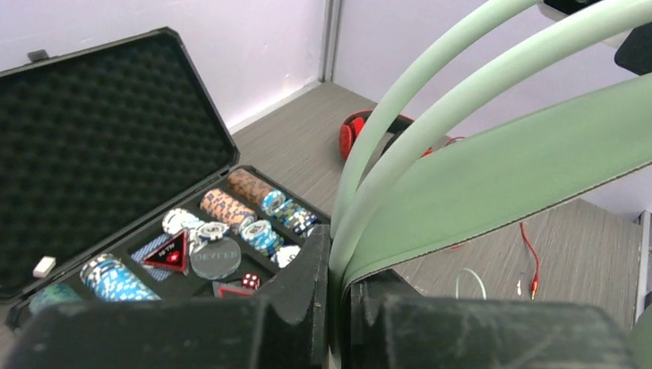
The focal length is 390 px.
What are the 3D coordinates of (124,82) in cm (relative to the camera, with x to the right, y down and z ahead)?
(-25.6, -12.9, 50.6)

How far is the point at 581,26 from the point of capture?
7.7cm

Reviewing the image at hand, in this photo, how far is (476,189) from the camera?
0.322 feet

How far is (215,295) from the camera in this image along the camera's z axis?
1.455ft

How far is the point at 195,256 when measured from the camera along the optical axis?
0.46 m

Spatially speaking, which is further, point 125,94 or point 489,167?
point 125,94

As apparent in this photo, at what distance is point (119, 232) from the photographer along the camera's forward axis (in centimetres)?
48.0

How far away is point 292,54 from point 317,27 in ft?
0.30

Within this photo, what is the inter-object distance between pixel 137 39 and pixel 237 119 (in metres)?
0.28

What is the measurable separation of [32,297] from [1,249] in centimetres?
6.1

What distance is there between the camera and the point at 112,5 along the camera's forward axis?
498 mm

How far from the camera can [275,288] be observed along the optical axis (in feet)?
0.28

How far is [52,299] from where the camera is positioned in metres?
0.40

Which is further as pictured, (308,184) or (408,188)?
(308,184)

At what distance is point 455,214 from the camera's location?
0.10 m

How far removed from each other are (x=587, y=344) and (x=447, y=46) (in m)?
0.09

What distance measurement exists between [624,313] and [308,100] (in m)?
0.68

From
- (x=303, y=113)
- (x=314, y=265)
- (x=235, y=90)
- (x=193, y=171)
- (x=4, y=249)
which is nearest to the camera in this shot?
(x=314, y=265)

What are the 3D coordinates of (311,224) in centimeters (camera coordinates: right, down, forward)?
(-1.9, 5.3, 51.9)

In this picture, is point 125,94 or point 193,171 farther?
point 193,171

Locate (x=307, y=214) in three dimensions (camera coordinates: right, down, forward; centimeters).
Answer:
(-2.4, 4.1, 52.6)

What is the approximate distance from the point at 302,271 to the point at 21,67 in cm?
48.4

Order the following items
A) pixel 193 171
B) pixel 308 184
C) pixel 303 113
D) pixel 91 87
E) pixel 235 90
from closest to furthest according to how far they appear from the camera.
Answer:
pixel 91 87 → pixel 193 171 → pixel 308 184 → pixel 235 90 → pixel 303 113
